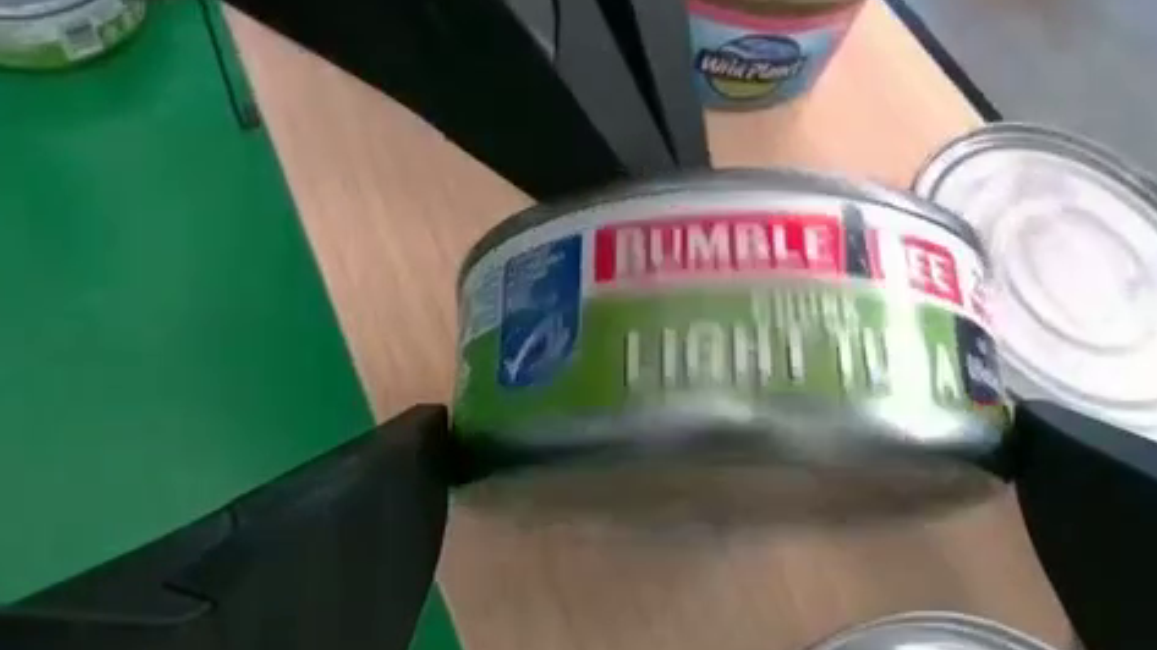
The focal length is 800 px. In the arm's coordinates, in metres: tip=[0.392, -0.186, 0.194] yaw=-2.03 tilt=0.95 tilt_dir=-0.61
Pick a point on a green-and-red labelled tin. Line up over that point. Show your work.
Green-and-red labelled tin: at (722, 357)
Where the gripper would land: (738, 434)
Gap right in the picture ~ -0.010 m
Gap up in the picture ~ -0.003 m
Picture right, in the arm's axes = (cos(yaw), sin(yaw)) = (cos(-2.03), sin(-2.03)) = (-0.443, -0.896)
Picture up, in the arm's axes = (-sin(yaw), cos(yaw)) = (0.896, -0.443)
Move = gap right * picture right + gap up * picture up = -0.010 * (-0.443, -0.896) + (-0.003) * (0.896, -0.443) = (0.002, 0.010) m
Goal = tip + move = (0.392, -0.186) + (0.002, 0.010) = (0.394, -0.176) m
Distance to move = sqrt(0.002**2 + 0.010**2) = 0.010 m
Already lined up (within 0.02 m)? 0.010 < 0.02, so yes
